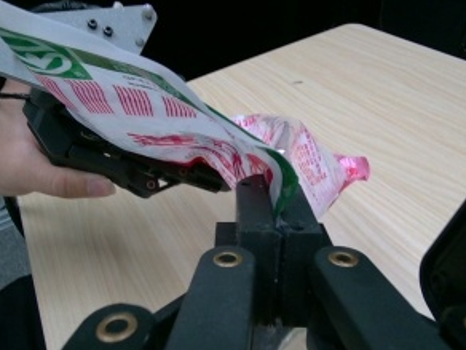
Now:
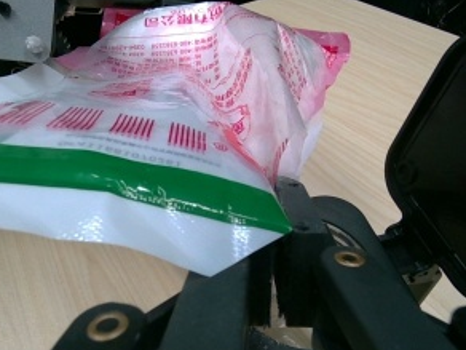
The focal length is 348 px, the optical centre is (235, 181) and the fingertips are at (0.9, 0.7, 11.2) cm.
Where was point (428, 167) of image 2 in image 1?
[461, 283]
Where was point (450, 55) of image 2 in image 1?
out of view
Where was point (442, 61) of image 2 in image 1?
out of view
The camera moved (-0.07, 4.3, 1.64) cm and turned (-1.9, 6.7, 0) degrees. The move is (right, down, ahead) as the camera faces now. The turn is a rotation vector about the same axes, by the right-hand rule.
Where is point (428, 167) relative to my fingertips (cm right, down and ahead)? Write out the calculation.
Same point in image 1: (461, 283)
Lens distortion: small
Without the rotation = (461, 283) rotated by (1.9, -6.7, 0) degrees = (405, 264)
Disparity in y = 264 − 167 = 97 px
Pixels from centre = 264 − 181 = 83 px
Depth = (focal length × move down − pixels from centre × move ahead) / disparity = (348 × 4.3 − 83 × 1.64) / 97 = (1496.4 − 136.12) / 97 = 1360.28 / 97 = 14.0 cm
Right of the camera = (x − centre x) × depth / focal length = (428 − 235) × 14.0 / 348 = 7.8 cm
Down from the camera = (y − centre y) × depth / focal length = (167 − 181) × 14.0 / 348 = -0.6 cm
From the fingertips = (right, down, depth) − fingertips = (7.8, -0.6, 14.0) − (0.9, 0.7, 11.2) = (6.9, -1.3, 2.8) cm
Between the fingers? no
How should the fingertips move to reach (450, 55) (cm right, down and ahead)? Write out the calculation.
Same point in image 1: out of view, so can't triangulate
Depth by eye ≈ 11.8 cm
Right of the camera = (x − centre x) × depth / focal length = (450 − 235) × 11.8 / 348 = 7.3 cm
Down from the camera = (y − centre y) × depth / focal length = (55 − 181) × 11.8 / 348 = -4.3 cm
From the fingertips = (right, down, depth) − fingertips = (7.3, -4.3, 11.8) − (0.9, 0.7, 11.2) = (6.4, -5.0, 0.6) cm
Between the fingers? no
